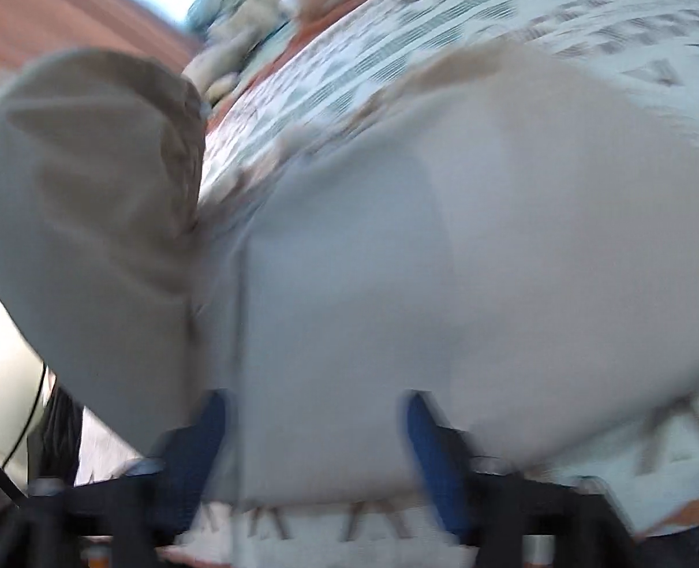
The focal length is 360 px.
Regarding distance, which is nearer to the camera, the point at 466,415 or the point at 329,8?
the point at 466,415

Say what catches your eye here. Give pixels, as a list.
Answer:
- patterned bedspread (582, 15)

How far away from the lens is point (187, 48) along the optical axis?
51.11 inches

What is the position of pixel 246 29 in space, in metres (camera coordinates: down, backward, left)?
(-1.031, -1.193, 0.380)

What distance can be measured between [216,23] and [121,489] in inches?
68.69

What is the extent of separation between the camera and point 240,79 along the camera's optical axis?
3.526ft

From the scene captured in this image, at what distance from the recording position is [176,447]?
0.081m

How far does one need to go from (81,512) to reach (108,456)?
0.471 m

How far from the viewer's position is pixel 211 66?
1071 mm

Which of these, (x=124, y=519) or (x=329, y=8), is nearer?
(x=124, y=519)

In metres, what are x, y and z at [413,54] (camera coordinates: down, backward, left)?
(-0.292, -0.403, -0.087)

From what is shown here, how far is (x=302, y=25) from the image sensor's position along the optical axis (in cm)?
83.5

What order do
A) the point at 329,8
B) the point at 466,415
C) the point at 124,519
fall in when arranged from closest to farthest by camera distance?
the point at 124,519, the point at 466,415, the point at 329,8

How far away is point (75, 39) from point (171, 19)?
46.4 cm

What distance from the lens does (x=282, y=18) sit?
1.181 metres

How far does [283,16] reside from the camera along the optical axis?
117.8 cm

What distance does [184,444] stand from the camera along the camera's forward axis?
0.082 meters

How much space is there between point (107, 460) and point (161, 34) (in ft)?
5.452
